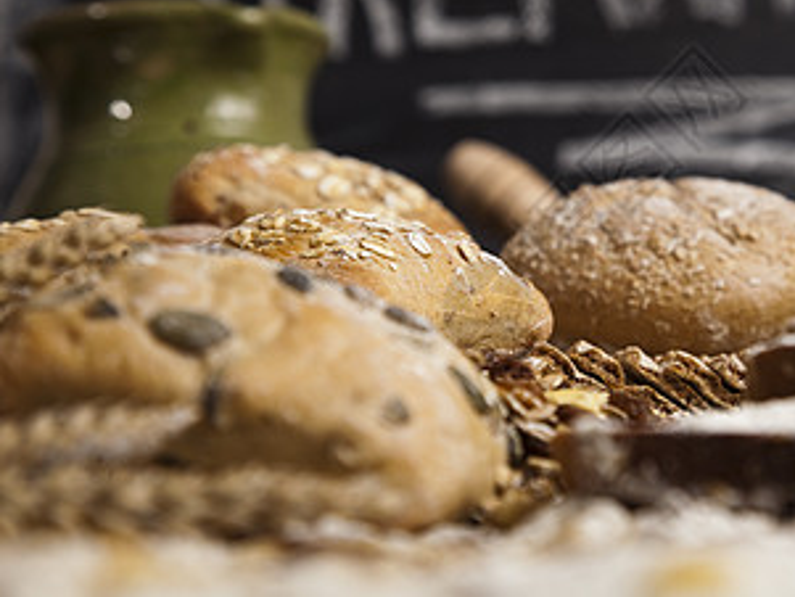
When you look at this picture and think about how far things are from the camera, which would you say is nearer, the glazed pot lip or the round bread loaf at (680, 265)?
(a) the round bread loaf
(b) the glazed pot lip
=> a
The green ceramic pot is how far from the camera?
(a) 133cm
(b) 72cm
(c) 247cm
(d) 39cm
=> b
